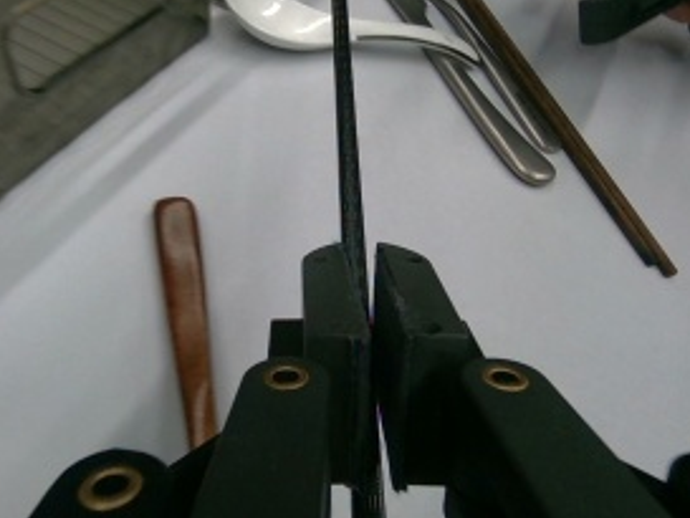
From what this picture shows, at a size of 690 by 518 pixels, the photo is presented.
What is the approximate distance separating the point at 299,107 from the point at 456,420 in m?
0.203

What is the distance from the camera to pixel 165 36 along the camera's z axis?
0.236m

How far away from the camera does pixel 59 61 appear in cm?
18.7

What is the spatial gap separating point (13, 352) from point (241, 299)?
0.074 m

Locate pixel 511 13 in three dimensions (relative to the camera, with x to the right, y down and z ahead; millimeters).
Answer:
(99, -146, 330)

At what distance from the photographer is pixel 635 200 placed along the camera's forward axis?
0.851ft

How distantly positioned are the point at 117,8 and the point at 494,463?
0.686 ft

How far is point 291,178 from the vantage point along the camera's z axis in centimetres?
22.7

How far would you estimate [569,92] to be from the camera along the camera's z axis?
0.974ft

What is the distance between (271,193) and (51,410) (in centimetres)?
11.1

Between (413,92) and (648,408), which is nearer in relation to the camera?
(648,408)

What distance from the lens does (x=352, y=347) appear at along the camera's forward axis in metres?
0.076

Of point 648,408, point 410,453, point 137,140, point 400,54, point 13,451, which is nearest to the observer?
point 410,453

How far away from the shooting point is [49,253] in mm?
186

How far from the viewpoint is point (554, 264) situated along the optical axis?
22.9cm

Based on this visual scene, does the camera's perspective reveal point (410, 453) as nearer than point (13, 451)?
Yes

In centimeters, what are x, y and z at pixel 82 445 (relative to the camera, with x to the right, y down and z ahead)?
(-7.7, 5.5, 15.5)

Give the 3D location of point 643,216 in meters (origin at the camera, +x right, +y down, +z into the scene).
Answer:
(0.134, -0.019, 0.255)

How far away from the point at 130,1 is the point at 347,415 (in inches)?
7.68

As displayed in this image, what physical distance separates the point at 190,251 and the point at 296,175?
6.0 centimetres

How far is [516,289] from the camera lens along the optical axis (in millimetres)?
218

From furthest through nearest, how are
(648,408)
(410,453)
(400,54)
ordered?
(400,54) > (648,408) > (410,453)

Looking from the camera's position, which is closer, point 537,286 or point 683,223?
point 537,286
